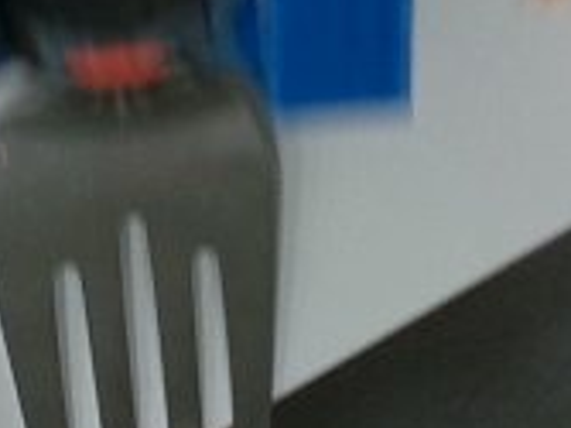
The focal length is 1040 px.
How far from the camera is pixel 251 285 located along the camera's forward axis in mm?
162

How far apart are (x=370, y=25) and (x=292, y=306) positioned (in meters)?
0.092

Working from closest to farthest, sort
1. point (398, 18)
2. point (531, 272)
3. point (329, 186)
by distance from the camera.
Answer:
point (398, 18), point (329, 186), point (531, 272)

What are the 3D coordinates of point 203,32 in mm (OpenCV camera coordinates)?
(-8, -17, 96)

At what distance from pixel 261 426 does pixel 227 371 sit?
1.5 centimetres

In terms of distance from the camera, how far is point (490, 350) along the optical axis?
0.362 metres

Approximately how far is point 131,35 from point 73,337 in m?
0.085

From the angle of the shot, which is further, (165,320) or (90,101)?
(165,320)

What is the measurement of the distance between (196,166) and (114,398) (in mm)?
50

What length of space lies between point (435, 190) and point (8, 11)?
0.086 meters

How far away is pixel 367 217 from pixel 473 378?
0.691 ft

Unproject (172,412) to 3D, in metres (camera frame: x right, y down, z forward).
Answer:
(-0.019, 0.034, 0.178)

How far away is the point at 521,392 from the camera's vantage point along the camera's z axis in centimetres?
34.5

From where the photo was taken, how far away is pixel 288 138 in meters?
0.150

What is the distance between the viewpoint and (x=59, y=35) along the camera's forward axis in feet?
0.297

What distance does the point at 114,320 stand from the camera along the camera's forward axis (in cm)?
16.1

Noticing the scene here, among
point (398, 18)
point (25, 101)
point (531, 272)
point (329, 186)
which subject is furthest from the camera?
point (531, 272)

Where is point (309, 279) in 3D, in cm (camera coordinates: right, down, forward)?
(0.4, 1.0, 16.8)

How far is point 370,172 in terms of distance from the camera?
0.156 meters

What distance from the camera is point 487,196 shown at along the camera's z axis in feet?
0.535

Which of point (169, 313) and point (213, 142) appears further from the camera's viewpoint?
point (169, 313)

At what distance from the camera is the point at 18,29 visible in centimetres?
9.1

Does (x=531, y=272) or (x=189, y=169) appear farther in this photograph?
(x=531, y=272)
